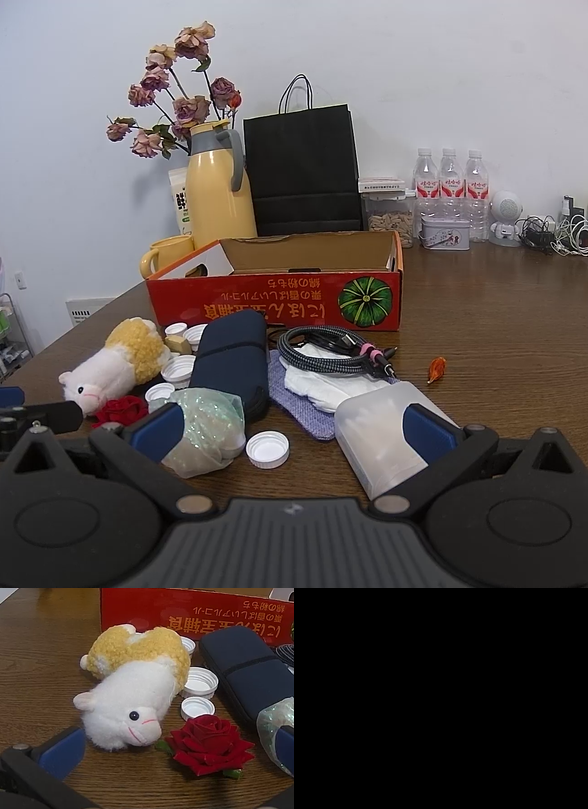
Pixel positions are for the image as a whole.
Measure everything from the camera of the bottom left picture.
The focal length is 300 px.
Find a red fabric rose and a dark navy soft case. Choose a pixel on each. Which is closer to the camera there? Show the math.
Red fabric rose: pixel (208, 745), depth: about 19.7 cm
Dark navy soft case: pixel (248, 673), depth: about 27.9 cm
Compare the depths: 19.7 < 27.9
Answer: red fabric rose
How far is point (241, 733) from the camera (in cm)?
25.2
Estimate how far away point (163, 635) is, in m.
0.25
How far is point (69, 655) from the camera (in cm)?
33.4
